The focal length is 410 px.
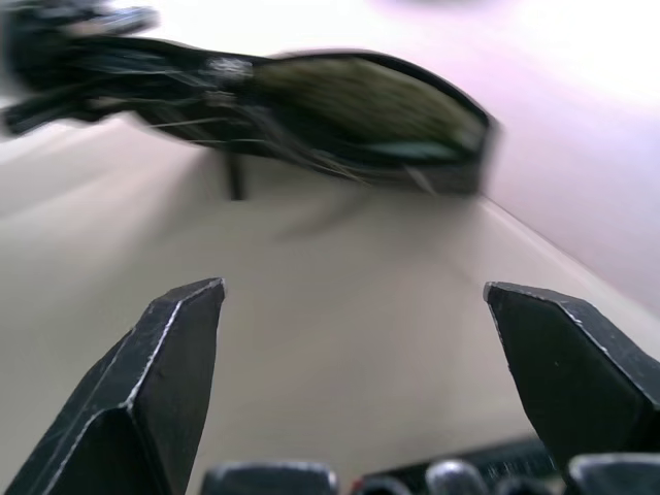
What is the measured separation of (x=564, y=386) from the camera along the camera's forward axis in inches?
2.81

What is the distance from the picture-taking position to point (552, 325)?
0.075 meters

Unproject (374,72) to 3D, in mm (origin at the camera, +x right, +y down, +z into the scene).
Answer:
(24, -84, 195)

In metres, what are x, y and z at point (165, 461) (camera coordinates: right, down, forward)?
(-0.025, 0.033, 0.062)

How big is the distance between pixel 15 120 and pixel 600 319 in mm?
257

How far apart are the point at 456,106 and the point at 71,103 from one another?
204 millimetres

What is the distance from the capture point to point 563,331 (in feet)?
0.235

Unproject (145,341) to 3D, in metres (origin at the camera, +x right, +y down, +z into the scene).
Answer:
(-0.029, 0.015, 0.065)

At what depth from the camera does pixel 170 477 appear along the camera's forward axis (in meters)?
0.064

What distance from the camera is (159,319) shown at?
0.232 ft

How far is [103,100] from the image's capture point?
8.81 inches

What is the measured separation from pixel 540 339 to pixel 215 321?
69 mm

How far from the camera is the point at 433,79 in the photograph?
19.8 centimetres

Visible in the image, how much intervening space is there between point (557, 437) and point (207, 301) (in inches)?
2.87

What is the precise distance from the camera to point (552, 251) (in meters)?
0.210

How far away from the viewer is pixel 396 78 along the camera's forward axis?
196mm

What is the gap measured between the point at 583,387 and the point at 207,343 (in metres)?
0.071

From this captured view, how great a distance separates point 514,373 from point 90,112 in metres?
0.245
